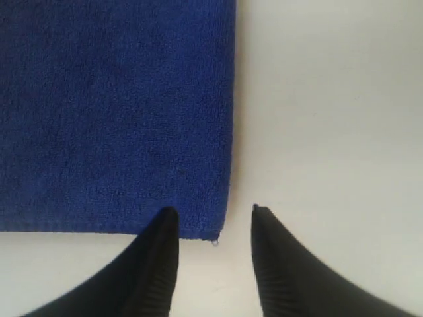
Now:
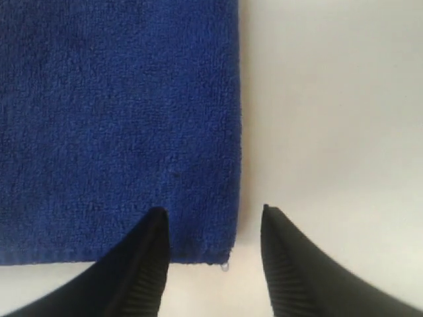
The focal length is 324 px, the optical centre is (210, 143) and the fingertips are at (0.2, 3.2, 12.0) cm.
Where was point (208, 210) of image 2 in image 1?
[204, 200]
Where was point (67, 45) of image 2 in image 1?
[108, 72]
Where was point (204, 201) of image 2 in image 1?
[201, 193]
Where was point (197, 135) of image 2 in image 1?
[199, 143]
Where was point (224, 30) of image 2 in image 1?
[222, 68]
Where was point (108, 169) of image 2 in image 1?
[131, 165]
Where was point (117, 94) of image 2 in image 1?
[142, 109]
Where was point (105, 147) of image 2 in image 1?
[130, 148]
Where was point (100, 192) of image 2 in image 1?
[125, 182]
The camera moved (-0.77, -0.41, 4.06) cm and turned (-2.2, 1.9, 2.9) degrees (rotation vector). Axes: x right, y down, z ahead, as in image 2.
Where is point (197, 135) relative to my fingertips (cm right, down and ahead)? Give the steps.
In image 1: (199, 143)
Lens distortion: small
With the camera's turn undone = (199, 143) rotated by (2.2, -1.9, -2.9) degrees = (188, 131)
Disparity in x = 188 - 197 = -9 px, too small to triangulate
Estimated depth ≈ 12.9 cm
Right of the camera = (x - centre x) · depth / focal length = (197 - 210) · 12.9 / 324 = -0.5 cm
Down from the camera = (y - centre y) · depth / focal length = (135 - 143) · 12.9 / 324 = -0.3 cm
Offset = (right, down, depth) - fingertips = (-0.5, -0.3, 12.9) - (0.2, 3.2, 12.0) = (-0.7, -3.5, 0.9) cm
Between the fingers? no
